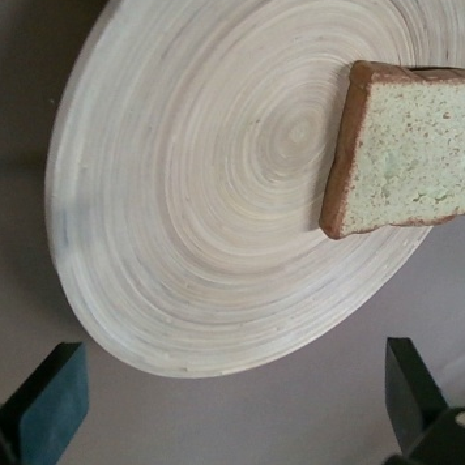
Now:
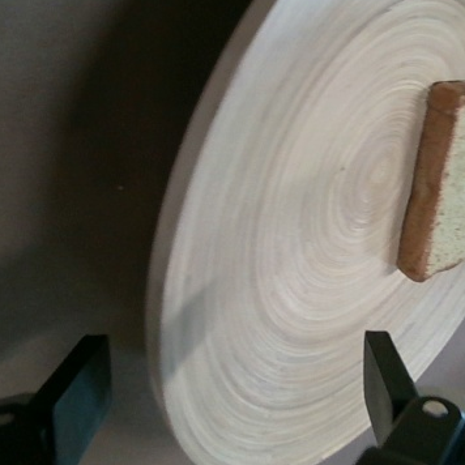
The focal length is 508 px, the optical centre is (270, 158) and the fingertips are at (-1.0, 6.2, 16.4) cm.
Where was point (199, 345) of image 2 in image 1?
[99, 235]
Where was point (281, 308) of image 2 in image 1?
[192, 233]
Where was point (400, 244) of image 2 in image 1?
[322, 205]
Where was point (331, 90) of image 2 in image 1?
[242, 48]
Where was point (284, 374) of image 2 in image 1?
[190, 290]
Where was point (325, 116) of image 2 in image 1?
[237, 71]
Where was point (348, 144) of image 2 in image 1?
[262, 100]
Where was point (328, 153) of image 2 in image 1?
[241, 104]
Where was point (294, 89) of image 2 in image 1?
[198, 38]
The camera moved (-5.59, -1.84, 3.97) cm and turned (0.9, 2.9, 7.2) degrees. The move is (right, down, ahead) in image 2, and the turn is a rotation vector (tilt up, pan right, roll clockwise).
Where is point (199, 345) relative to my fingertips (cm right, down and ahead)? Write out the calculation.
Match in image 1: (99, 235)
Lens distortion: small
Without the rotation = (99, 235) rotated by (-0.9, -2.9, -7.2) degrees = (81, 268)
Disparity in x = 81 - 199 = -118 px
Pixels from centre = 81 - 270 = -189 px
Depth = (focal length * move right - pixels from centre * move ahead) / disparity = (508 * (-5.59) - (-189) * 3.97) / (-118) = (-2839.72 - (-750.33)) / (-118) = -2089.39 / (-118) = 17.7 cm
Right of the camera = (x - centre x) * depth / focal length = (199 - 270) * 17.7 / 508 = -2.5 cm
Down from the camera = (y - centre y) * depth / focal length = (345 - 158) * 17.7 / 508 = 6.5 cm
Offset = (right, down, depth) - fingertips = (-2.5, 6.5, 17.7) - (-1.0, 6.2, 16.4) = (-1.5, 0.3, 1.3) cm
Between the fingers? maybe
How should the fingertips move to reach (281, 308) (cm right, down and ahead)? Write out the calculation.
Match in image 1: (192, 233)
Lens distortion: small
Without the rotation = (192, 233) rotated by (-0.9, -2.9, -7.2) degrees = (176, 253)
Disparity in x = 176 - 281 = -105 px
Pixels from centre = 176 - 270 = -94 px
Depth = (focal length * move right - pixels from centre * move ahead) / disparity = (508 * (-5.59) - (-94) * 3.97) / (-105) = (-2839.72 - (-373.18)) / (-105) = -2466.54 / (-105) = 23.5 cm
Right of the camera = (x - centre x) * depth / focal length = (281 - 270) * 23.5 / 508 = 0.5 cm
Down from the camera = (y - centre y) * depth / focal length = (308 - 158) * 23.5 / 508 = 6.9 cm
Offset = (right, down, depth) - fingertips = (0.5, 6.9, 23.5) - (-1.0, 6.2, 16.4) = (1.5, 0.7, 7.1) cm
Between the fingers? no
